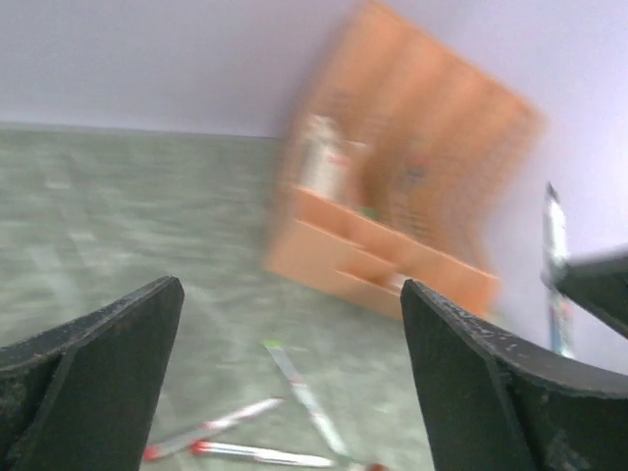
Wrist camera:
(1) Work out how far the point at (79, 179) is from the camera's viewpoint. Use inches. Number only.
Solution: 18.5
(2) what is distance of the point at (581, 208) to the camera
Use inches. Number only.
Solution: 27.1
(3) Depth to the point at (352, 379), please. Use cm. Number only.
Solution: 47.2
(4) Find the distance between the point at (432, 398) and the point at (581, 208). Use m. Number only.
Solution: 0.709
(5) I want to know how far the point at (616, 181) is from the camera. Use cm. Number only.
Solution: 65.3
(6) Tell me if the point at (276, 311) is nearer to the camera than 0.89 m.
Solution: yes
